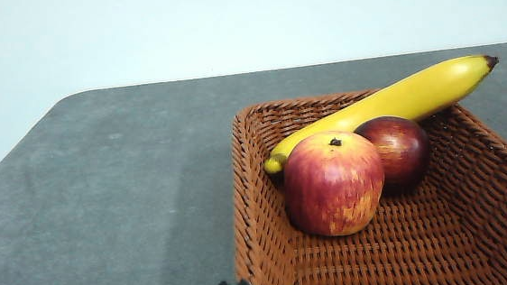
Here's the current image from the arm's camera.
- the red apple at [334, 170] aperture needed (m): 0.067
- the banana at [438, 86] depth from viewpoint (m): 0.334
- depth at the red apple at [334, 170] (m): 0.267
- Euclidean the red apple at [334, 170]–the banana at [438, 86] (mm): 141
